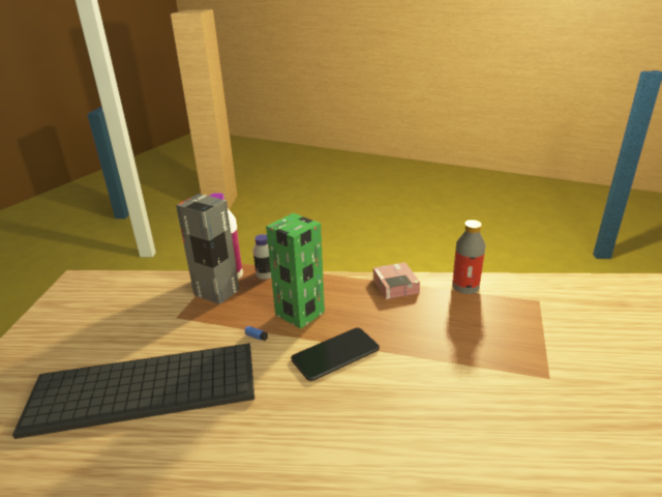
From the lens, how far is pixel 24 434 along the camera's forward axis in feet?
2.448

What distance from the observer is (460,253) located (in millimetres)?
1006

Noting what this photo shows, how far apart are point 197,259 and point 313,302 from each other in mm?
254

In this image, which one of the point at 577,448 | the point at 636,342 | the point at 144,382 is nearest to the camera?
the point at 577,448

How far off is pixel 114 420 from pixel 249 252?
1783 millimetres

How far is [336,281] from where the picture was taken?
109.9 cm

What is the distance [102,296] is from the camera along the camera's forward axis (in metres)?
1.074

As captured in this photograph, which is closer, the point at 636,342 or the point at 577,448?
the point at 577,448

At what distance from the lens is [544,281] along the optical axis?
1.075 meters

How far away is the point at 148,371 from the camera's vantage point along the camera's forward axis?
0.845m

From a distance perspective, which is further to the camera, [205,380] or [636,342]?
[636,342]

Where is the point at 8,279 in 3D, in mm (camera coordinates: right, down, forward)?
(-1530, 145, 2375)

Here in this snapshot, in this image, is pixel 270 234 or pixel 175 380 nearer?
pixel 175 380

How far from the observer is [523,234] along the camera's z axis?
2.607 m

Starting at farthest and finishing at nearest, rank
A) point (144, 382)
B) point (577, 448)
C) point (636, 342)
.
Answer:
point (636, 342) → point (144, 382) → point (577, 448)

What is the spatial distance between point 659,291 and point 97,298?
1.175 meters

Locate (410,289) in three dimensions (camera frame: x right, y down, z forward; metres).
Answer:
(0.164, 0.085, 1.037)

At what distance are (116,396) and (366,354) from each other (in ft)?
1.369

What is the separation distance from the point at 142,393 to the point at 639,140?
84.87 inches

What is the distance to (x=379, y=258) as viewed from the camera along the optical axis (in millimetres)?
2439

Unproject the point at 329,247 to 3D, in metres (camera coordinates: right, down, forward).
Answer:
(-0.008, -0.003, 2.544)

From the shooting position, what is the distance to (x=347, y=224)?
9.095ft

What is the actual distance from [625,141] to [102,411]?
2.193 m
